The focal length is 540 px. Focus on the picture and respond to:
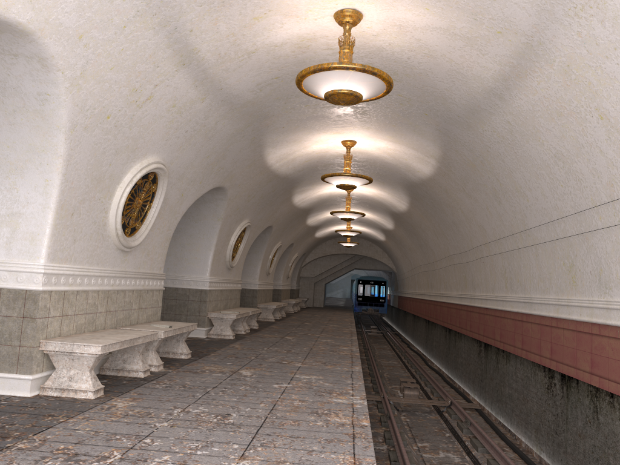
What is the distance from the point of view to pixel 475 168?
27.8 ft

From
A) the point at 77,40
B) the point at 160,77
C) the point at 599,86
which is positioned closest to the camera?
the point at 77,40

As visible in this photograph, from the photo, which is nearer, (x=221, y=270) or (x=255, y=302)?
(x=221, y=270)

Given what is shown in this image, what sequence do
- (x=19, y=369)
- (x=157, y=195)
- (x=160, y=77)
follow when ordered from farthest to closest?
(x=157, y=195) → (x=160, y=77) → (x=19, y=369)

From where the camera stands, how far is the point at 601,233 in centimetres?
562

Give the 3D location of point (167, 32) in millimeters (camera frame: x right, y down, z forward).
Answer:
(-1321, -1853, 4973)

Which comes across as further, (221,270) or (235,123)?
(221,270)

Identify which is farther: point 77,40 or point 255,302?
point 255,302

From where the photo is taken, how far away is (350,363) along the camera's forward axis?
8.48 meters

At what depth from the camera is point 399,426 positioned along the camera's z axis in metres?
8.67

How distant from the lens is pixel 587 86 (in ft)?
15.5

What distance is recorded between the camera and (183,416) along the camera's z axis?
4.57 metres

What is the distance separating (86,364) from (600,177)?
530 cm

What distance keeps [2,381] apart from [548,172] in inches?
244

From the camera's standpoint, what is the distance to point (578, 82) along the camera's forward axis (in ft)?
15.7

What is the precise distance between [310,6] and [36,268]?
3.70 meters

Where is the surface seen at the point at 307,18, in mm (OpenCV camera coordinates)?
(-22, -2249, 5642)

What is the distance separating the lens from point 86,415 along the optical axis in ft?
14.5

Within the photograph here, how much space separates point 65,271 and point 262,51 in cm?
321

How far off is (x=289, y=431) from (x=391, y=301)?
30.6m

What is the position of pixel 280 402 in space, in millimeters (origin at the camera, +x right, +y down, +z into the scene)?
(-300, 1699, 5371)

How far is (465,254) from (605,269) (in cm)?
643

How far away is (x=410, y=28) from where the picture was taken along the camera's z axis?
5674mm
